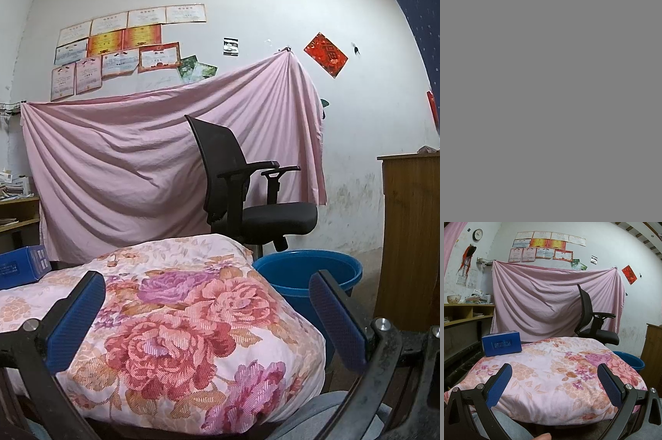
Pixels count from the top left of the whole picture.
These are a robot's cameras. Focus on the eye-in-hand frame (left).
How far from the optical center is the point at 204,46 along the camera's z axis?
1.283 m

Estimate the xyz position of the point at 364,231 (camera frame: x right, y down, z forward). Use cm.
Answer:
(117.4, 11.0, 166.9)

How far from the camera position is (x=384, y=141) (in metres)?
1.583

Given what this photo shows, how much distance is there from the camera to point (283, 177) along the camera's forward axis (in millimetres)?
1449

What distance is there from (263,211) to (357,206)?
1052 millimetres

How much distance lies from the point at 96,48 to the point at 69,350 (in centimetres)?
184.4

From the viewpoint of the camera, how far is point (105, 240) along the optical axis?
128.9 cm

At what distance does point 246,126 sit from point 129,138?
27.73 inches

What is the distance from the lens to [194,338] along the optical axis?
0.755 feet

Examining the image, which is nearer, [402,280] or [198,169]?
[402,280]

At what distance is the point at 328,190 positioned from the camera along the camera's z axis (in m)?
1.560

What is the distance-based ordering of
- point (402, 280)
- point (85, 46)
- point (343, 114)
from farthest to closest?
point (343, 114), point (85, 46), point (402, 280)

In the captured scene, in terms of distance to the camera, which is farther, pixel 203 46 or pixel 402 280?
pixel 203 46

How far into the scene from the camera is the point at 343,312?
3.00 inches

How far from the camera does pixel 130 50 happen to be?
1214mm

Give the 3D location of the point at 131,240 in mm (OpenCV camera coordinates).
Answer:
(-511, 122, 1316)

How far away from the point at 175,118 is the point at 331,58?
4.466ft
